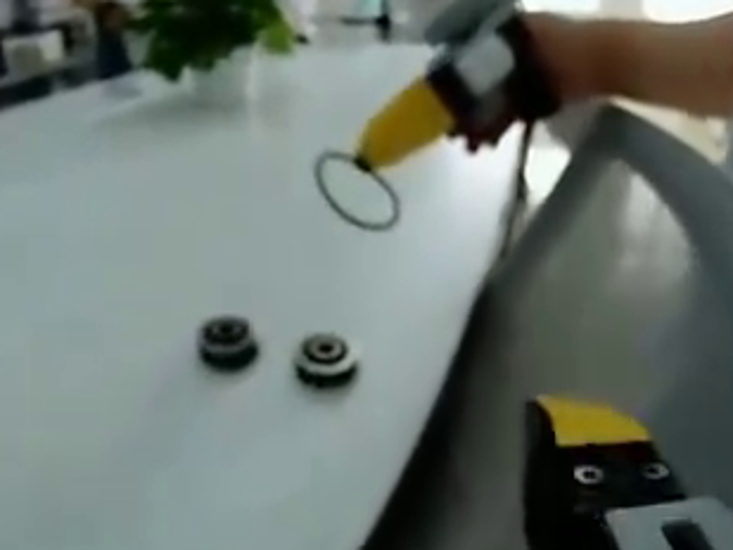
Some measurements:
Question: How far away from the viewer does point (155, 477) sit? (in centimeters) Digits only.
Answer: 25.8

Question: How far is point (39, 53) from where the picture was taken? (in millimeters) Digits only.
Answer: 2050

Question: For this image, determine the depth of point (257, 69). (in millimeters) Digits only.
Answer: 1383

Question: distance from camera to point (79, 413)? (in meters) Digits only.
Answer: 0.286

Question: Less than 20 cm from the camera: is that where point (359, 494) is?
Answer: No.

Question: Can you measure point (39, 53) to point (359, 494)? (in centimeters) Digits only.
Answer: 276.6

